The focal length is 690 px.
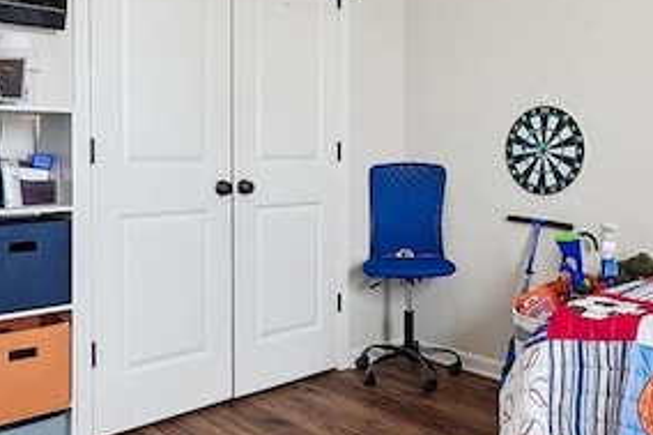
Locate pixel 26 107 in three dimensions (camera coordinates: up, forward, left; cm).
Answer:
(36, 223, 95)

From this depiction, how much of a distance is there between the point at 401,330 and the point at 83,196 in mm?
1990

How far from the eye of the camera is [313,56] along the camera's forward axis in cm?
350

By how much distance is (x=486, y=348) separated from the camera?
3.64 m

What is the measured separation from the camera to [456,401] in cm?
327

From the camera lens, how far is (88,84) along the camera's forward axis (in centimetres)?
274

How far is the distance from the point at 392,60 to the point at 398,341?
160 cm

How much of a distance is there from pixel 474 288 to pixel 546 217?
23.0 inches

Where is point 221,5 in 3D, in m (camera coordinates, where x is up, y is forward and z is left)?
(0.97, 3.11, 0.47)

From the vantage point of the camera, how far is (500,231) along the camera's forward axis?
3521mm

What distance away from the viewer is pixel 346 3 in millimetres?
3610

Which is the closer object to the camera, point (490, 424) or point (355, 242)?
point (490, 424)

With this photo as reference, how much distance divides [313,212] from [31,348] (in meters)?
1.63

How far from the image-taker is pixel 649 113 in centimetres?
289

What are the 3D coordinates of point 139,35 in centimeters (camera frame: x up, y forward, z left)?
(76, 285, 77)

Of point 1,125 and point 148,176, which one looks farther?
point 148,176

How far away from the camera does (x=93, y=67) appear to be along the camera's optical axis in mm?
2742

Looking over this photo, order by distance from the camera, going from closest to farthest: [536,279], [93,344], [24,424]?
1. [24,424]
2. [93,344]
3. [536,279]

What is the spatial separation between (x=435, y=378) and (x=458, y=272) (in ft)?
1.94

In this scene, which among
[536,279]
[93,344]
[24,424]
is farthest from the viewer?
[536,279]

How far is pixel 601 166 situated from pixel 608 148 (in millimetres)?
89

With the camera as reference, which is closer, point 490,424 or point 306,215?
point 490,424

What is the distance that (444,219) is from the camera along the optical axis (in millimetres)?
3790
